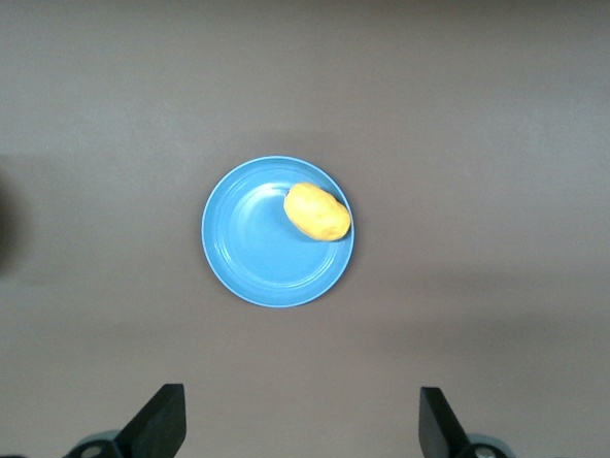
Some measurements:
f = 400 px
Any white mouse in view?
nope

Where in the image do you see a plate, and how far from the camera (in centimetres)?
[257, 253], 54.3cm

Give a pixel on a potato, and its distance along the optical axis in centimetres.
[318, 210], 48.6cm

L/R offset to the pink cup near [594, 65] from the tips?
pink cup not visible

